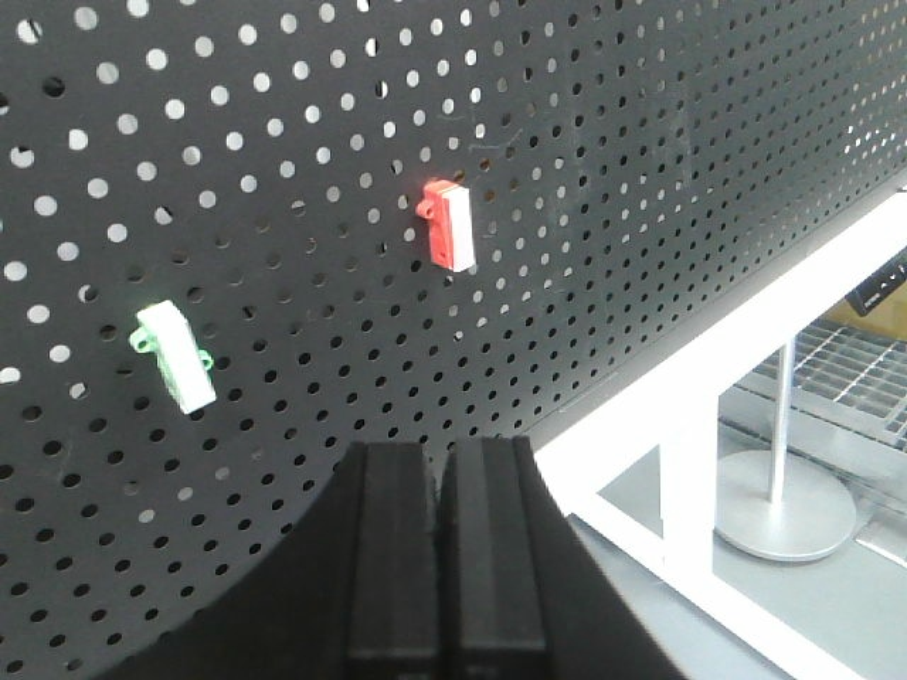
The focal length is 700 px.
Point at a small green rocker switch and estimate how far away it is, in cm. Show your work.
Pixel: (177, 356)
Opposite edges: (142, 310), (212, 401)
Span in the image = √((212 - 142)² + (401 - 310)²) = 115 px
True span ≈ 4.1 cm
Depth = focal length × true span / span in the image = 700 × 4.1 / 115 = 25.0 cm
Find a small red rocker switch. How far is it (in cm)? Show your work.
Pixel: (449, 225)
Opposite edges: (440, 178), (448, 270)
Span in the image = √((448 - 440)² + (270 - 178)²) = 92 px
True span ≈ 4.0 cm
Depth = focal length × true span / span in the image = 700 × 4.0 / 92 = 30.4 cm
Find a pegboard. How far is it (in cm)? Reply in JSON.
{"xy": [567, 186], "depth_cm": 36.6}
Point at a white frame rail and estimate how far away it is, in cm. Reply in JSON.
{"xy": [737, 356], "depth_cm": 49.5}
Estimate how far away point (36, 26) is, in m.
0.205
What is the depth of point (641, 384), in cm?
46.9
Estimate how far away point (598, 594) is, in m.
0.074
